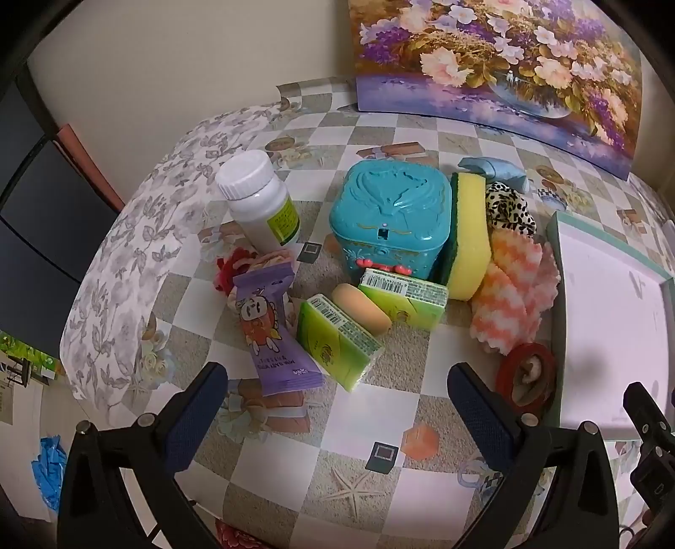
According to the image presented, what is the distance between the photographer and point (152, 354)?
240mm

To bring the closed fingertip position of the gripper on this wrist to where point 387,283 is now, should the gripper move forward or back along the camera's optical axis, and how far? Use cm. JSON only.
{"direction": "forward", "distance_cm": 5.0}

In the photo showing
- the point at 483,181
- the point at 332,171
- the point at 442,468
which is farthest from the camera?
the point at 332,171

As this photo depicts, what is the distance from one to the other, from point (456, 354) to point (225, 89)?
2.378ft

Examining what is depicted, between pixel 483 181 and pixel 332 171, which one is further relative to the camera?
pixel 332 171

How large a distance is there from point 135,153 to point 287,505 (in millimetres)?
1180

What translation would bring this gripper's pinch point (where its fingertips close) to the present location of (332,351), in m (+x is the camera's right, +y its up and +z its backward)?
(-0.002, -0.007, -0.044)

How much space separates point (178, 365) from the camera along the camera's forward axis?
229 millimetres

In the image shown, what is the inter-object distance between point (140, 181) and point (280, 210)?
1.119 m

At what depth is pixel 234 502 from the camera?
15.9 cm

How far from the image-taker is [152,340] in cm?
24.8

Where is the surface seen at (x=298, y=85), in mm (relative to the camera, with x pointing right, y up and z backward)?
(-77, 411, -399)

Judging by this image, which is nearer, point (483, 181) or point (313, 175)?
point (483, 181)

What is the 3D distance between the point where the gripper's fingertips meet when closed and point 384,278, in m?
0.077

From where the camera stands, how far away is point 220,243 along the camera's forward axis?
0.957 feet

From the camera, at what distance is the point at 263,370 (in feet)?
0.619

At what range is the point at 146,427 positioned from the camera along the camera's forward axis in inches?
2.25

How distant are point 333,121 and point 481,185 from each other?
318 millimetres

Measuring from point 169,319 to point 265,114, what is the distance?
1.504ft

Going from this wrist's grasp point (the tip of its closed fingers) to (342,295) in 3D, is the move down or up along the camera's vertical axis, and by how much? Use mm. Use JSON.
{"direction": "up", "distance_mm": 31}

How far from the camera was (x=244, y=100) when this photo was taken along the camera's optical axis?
48.7 centimetres

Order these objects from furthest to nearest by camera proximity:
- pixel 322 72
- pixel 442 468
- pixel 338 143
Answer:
pixel 322 72
pixel 338 143
pixel 442 468

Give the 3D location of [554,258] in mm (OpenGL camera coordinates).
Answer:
(221, 32, -192)

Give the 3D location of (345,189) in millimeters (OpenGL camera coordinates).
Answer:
(6, 72, -175)

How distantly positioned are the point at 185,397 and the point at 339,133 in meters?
0.406

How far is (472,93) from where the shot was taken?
28.8 centimetres

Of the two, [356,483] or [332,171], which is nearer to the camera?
[356,483]
